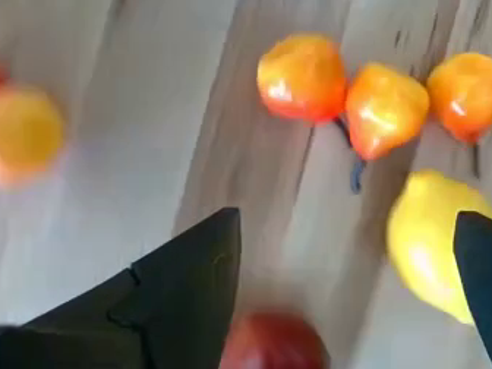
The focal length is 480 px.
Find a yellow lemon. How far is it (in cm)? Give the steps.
Position in the image: (438, 196)
Edges: (423, 300), (452, 180)
Apparent span = sqrt((452 - 423)^2 + (300 - 180)^2) = 123 px
Actual span ≈ 4.5 cm
Distance = focal length * actual span / apparent span = 480 * 4.5 / 123 = 17.6 cm
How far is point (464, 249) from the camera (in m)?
0.098
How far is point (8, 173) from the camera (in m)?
0.153
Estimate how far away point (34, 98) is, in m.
0.157
